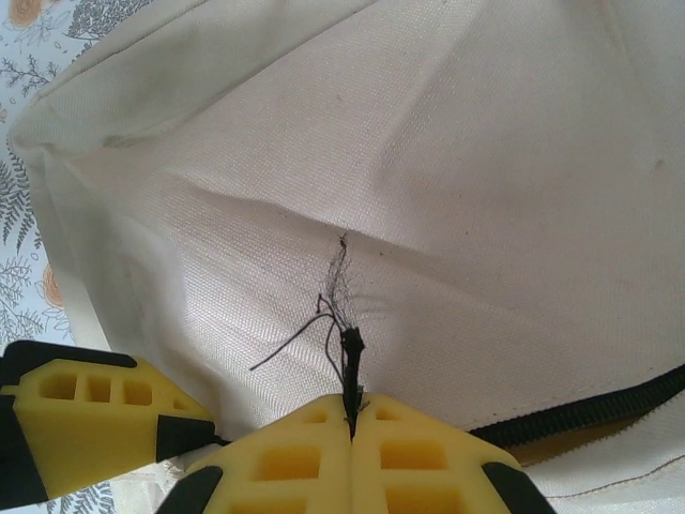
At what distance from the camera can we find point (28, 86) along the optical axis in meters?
0.340

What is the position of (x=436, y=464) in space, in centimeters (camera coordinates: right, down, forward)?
(1.6, 3.6, 7.2)

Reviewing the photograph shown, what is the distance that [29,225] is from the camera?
0.329 meters

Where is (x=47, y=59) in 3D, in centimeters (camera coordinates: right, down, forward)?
(-24.1, -15.9, 33.4)

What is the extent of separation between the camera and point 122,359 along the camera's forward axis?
0.150m

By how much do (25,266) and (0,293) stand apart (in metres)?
0.036

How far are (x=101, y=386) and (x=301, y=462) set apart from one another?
0.337 feet

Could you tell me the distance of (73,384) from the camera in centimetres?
13.7

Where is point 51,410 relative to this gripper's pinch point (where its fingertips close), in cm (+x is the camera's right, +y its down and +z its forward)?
(-8.8, 1.0, 2.9)

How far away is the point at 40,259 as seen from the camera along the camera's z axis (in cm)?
32.2

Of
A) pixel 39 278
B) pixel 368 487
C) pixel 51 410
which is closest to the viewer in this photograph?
pixel 368 487

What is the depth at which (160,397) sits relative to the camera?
147 millimetres

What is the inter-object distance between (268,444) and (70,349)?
0.351 ft

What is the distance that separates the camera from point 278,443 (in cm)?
7.2

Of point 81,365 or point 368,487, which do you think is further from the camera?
point 81,365

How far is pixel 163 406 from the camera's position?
14.5cm

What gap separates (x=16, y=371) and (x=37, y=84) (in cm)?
31.1

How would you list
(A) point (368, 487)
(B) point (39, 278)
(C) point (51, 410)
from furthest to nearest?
(B) point (39, 278) > (C) point (51, 410) > (A) point (368, 487)

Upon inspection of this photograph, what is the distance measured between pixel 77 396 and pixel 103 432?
0.015m

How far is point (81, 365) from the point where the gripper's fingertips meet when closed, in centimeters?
10.0

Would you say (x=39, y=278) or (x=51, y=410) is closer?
(x=51, y=410)

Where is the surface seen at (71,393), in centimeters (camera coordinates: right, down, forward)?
(-9.2, 4.6, 13.8)

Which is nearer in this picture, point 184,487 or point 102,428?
point 184,487

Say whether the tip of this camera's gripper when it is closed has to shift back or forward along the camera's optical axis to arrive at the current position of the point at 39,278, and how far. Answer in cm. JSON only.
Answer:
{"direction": "forward", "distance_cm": 22.8}

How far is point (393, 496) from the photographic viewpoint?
58 mm

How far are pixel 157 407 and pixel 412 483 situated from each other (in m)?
0.115
